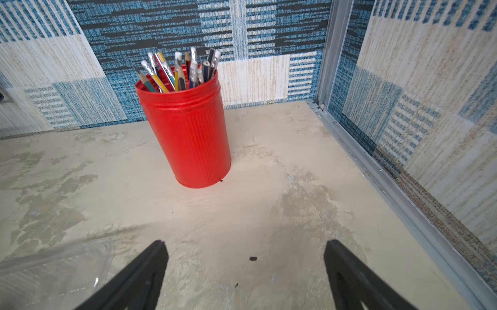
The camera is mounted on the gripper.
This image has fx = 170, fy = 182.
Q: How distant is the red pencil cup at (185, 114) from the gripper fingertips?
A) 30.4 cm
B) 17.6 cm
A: B
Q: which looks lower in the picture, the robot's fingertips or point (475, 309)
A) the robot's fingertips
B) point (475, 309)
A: B
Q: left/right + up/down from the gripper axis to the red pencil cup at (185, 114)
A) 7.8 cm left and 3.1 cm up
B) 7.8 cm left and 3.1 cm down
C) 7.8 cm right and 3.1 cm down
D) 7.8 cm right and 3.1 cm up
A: A
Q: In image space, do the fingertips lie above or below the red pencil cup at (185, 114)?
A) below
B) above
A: A
